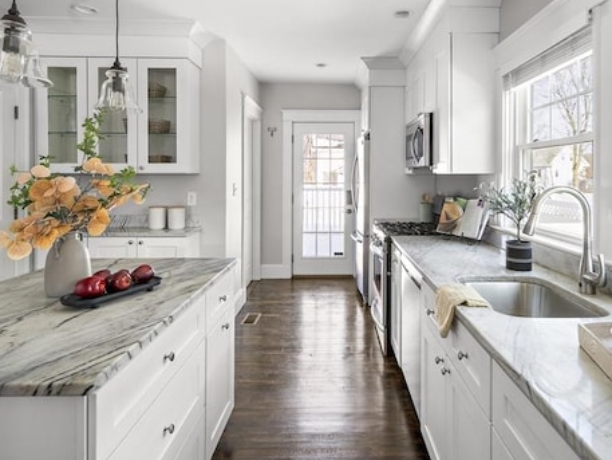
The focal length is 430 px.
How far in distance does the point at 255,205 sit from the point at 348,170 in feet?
4.23

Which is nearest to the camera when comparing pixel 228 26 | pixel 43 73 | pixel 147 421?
pixel 147 421

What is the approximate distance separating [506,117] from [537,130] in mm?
246

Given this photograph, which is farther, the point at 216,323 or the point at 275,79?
the point at 275,79

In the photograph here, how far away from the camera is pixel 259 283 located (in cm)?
546

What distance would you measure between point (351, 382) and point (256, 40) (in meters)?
2.95

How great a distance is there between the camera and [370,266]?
13.2 feet

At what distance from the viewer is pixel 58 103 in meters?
3.65

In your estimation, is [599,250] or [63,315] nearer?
[63,315]

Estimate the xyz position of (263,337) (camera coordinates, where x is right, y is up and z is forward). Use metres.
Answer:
(-0.34, -0.87, 3.63)

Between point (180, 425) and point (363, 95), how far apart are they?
408 cm

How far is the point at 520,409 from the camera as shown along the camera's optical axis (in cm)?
96

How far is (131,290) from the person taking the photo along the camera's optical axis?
1628mm

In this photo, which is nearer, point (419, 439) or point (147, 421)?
point (147, 421)

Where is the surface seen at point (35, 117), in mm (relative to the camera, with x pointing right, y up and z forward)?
(-2158, 912, 3626)

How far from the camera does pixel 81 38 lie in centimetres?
354

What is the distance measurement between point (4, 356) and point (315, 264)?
4.68 meters

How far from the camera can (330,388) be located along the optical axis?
107 inches

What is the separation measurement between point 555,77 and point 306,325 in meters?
2.73

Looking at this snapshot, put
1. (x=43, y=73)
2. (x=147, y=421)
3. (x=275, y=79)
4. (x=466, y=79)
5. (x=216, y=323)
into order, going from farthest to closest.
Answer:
(x=275, y=79) → (x=466, y=79) → (x=216, y=323) → (x=43, y=73) → (x=147, y=421)

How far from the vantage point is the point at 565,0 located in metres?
1.85

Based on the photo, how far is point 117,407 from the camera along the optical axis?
1099 mm

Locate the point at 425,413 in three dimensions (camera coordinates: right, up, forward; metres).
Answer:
(0.56, -0.86, 2.02)
